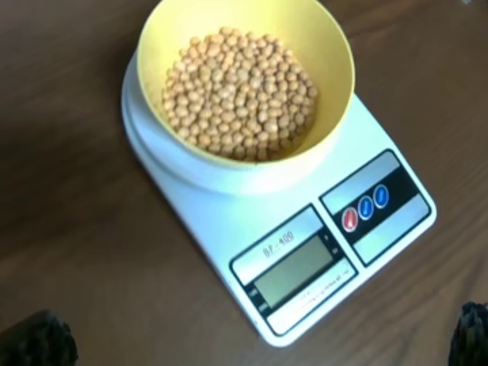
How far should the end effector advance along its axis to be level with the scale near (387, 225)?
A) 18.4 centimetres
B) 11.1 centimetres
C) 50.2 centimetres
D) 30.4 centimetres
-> A)
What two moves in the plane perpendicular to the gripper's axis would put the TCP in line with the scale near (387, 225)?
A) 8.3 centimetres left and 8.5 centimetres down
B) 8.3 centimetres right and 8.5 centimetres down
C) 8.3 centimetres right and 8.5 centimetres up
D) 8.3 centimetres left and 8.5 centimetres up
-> B)
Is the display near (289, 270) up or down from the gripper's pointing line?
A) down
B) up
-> A)
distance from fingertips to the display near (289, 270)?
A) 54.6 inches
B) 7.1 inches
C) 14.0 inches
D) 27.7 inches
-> B)
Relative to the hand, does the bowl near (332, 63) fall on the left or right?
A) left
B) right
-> B)
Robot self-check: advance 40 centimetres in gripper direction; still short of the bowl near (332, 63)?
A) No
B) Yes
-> A)
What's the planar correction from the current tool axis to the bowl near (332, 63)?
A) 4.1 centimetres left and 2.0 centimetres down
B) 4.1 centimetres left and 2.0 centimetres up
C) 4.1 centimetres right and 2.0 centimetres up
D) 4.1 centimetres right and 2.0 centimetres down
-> C)
